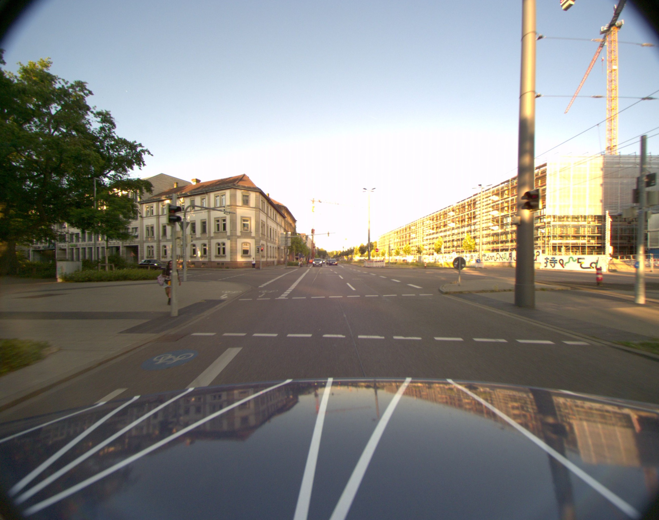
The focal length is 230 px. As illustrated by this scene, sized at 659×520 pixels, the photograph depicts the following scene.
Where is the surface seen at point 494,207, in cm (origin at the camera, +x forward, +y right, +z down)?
(6292, 4460, -1505)

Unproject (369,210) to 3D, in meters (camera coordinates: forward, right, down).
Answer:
(36.36, 6.02, -8.13)

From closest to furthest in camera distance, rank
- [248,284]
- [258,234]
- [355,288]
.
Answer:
[355,288], [248,284], [258,234]

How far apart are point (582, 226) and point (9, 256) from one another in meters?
83.8

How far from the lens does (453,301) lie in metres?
8.34

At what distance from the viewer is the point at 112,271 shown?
1626cm

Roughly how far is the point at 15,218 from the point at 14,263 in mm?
8083

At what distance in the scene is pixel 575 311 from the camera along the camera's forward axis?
6.34 metres

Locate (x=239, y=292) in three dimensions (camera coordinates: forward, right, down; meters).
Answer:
(11.63, -4.57, 1.52)

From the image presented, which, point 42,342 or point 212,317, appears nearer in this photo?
point 42,342

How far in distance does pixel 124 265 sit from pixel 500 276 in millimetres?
29394

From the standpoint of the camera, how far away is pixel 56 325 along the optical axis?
5.86m

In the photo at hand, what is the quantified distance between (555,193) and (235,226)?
59107 millimetres

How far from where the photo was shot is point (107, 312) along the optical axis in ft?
24.0

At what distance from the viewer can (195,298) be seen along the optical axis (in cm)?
988

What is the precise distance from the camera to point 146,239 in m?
43.1

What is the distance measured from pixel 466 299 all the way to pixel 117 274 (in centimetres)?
2031

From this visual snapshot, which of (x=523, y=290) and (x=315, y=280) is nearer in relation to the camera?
(x=523, y=290)

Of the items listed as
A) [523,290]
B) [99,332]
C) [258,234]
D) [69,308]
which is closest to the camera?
[99,332]

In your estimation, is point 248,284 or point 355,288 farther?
point 248,284

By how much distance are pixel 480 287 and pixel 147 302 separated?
550 inches

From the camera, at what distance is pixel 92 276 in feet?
49.4

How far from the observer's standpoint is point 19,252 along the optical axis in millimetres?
22664
